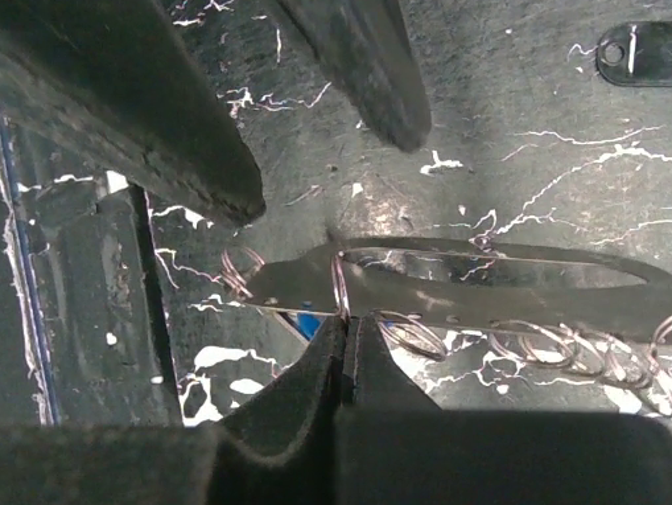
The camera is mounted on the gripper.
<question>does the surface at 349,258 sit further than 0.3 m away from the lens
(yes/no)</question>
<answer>No</answer>
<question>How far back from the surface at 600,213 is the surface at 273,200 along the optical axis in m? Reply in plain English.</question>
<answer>About 0.039 m.</answer>
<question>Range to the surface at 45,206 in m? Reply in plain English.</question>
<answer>0.281 m or so.</answer>
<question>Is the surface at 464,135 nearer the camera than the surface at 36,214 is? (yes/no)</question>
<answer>Yes</answer>
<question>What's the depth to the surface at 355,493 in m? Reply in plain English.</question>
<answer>I'd estimate 0.032 m.</answer>
